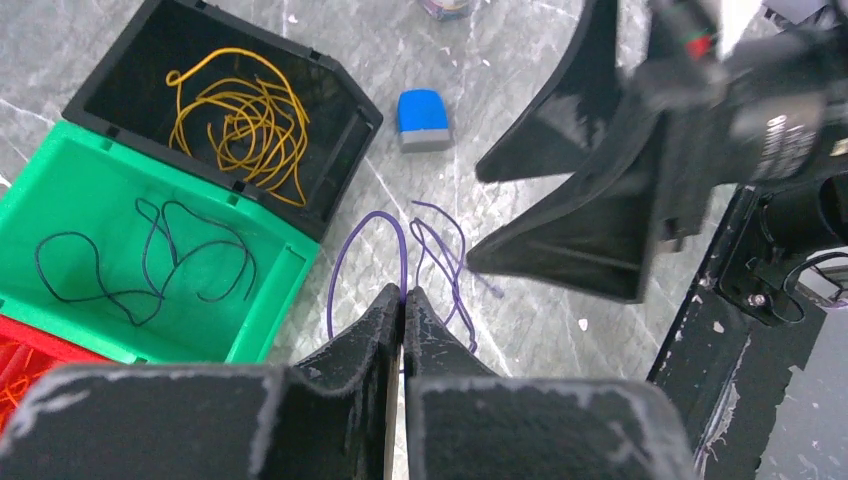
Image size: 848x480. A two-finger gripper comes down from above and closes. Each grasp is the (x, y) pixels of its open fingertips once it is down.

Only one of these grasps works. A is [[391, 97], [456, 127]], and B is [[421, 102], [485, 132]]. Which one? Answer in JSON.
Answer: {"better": "A", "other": "finger_hits_object"}

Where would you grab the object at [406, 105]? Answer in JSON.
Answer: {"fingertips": [[395, 87], [444, 167]]}

